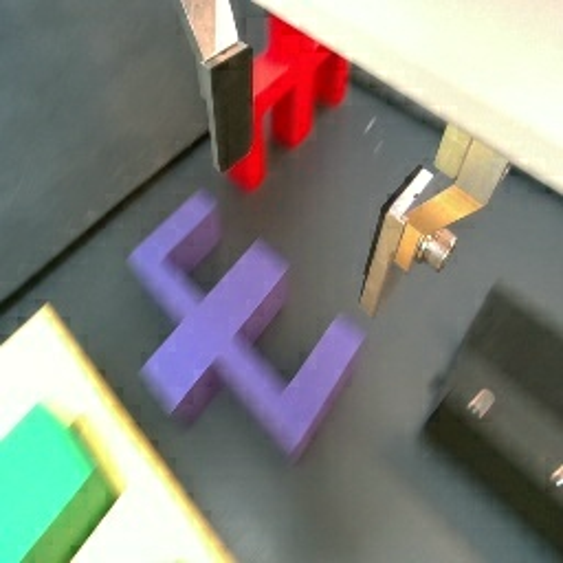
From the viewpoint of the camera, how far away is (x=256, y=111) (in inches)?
10.90

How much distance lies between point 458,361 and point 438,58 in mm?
212

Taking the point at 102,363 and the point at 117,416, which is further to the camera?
the point at 102,363

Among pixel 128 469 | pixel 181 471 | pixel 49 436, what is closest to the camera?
pixel 49 436

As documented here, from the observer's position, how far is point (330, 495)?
204 mm

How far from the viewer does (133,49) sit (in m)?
0.306

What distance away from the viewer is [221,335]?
21.8cm

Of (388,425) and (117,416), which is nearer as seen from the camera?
(117,416)

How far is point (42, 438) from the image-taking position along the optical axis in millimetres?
137

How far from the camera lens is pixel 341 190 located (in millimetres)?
320

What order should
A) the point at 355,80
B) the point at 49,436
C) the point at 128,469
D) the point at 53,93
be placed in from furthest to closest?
1. the point at 355,80
2. the point at 53,93
3. the point at 128,469
4. the point at 49,436

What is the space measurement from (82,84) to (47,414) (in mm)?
228

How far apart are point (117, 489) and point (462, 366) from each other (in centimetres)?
21.7

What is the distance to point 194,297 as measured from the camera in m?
0.231

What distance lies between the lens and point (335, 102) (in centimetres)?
37.7

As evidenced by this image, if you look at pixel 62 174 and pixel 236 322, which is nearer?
pixel 236 322

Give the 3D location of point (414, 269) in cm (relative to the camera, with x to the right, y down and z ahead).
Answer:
(11.4, -0.9, 27.9)

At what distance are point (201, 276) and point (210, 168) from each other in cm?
9.8

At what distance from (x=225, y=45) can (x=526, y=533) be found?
0.251 metres

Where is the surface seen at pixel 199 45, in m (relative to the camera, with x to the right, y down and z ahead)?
(-0.033, -0.077, 0.147)

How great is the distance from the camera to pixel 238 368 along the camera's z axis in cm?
20.8

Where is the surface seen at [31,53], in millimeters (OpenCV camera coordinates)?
(-188, -134, 264)

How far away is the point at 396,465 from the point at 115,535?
15.8 centimetres
